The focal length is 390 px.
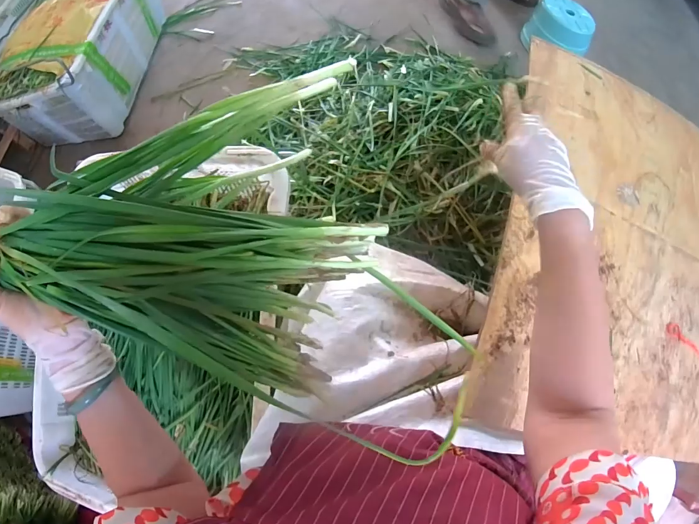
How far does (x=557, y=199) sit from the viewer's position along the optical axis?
280 millimetres

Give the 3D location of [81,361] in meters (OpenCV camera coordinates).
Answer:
(-0.213, 0.083, 0.247)

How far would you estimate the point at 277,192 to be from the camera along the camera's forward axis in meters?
0.598

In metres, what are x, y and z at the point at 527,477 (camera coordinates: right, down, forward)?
(0.136, 0.162, 0.234)

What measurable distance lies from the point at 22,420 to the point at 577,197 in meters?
1.459

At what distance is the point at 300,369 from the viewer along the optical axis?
0.328 m

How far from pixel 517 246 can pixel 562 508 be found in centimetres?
30.9

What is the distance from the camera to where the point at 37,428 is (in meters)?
0.494

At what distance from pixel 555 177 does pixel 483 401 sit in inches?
9.79

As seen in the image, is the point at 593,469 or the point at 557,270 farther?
the point at 557,270

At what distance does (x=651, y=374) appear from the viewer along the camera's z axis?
382mm

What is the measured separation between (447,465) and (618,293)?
1.112 feet

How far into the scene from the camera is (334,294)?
18.98 inches

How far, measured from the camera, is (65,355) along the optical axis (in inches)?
9.29

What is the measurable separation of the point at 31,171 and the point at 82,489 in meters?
1.111

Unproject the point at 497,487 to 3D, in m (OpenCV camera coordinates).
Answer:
(0.109, 0.163, 0.229)

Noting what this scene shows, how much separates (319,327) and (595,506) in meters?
0.361

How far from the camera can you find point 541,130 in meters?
0.316

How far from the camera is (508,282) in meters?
0.418
